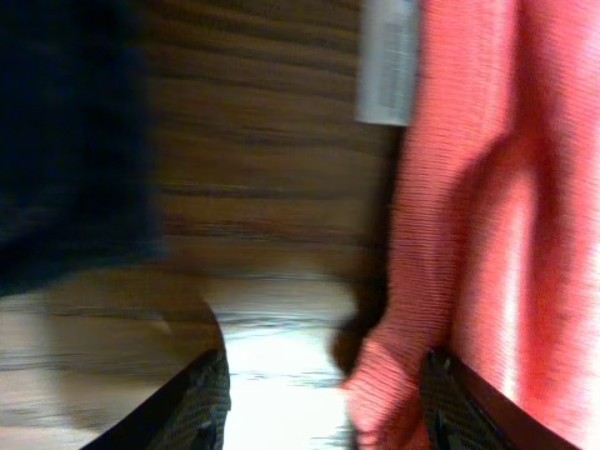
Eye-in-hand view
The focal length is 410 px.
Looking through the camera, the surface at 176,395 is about 0.07 meters away.
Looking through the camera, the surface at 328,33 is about 0.09 meters away.
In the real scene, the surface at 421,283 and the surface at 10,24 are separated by 0.10 meters, point to point.
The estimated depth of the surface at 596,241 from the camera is 0.10 meters.
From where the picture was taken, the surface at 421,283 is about 0.10 meters away.
